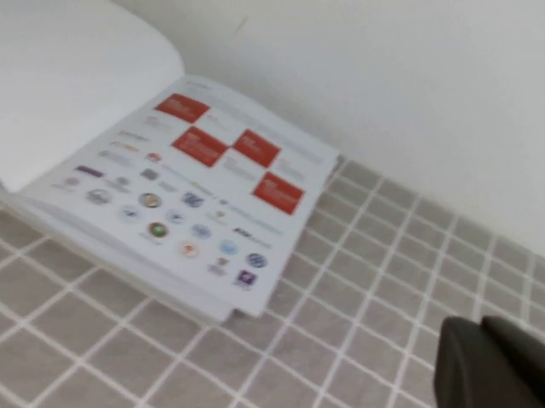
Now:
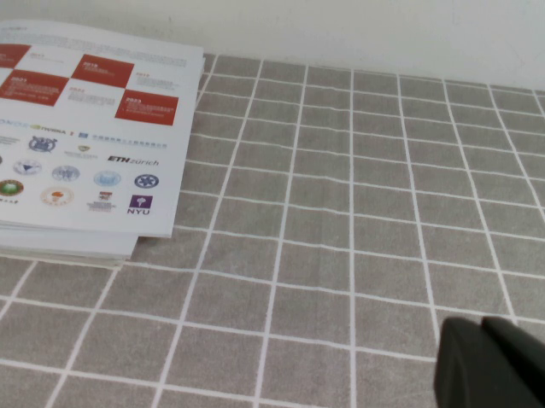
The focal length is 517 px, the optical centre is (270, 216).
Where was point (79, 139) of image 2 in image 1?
[219, 205]
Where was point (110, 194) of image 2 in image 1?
[226, 262]
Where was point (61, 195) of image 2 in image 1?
[192, 249]
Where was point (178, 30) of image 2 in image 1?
[325, 127]
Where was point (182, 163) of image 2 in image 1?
[288, 253]
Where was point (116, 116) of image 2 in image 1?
[252, 193]
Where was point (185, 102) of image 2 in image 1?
[308, 196]
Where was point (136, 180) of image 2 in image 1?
[249, 256]
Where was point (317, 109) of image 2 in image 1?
[412, 241]
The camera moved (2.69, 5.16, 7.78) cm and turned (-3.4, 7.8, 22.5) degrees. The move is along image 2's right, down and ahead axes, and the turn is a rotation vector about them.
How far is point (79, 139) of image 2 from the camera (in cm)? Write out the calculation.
Same point in image 1: (219, 205)
Lens distortion: small
Corrected for the turn = (219, 205) rotated by (3.4, -7.8, -22.5) degrees = (142, 209)
Parallax in y = 209 − 139 = 70 px
Pixels from centre = 209 − 216 = -7 px
Depth = (focal length × move down − pixels from centre × move ahead) / parallax = (517 × 5.16 − (-7) × 7.78) / 70 = (2667.72 − (-54.46)) / 70 = 2722.18 / 70 = 38.9 cm
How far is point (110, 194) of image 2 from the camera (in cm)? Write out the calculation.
Same point in image 1: (226, 262)
Lens distortion: small
Corrected for the turn = (226, 262) rotated by (3.4, -7.8, -22.5) degrees = (171, 260)
Parallax in y = 260 − 194 = 66 px
Pixels from centre = 260 − 216 = 44 px
Depth = (focal length × move down − pixels from centre × move ahead) / parallax = (517 × 5.16 − 44 × 7.78) / 66 = (2667.72 − 342.32) / 66 = 2325.4 / 66 = 35.2 cm
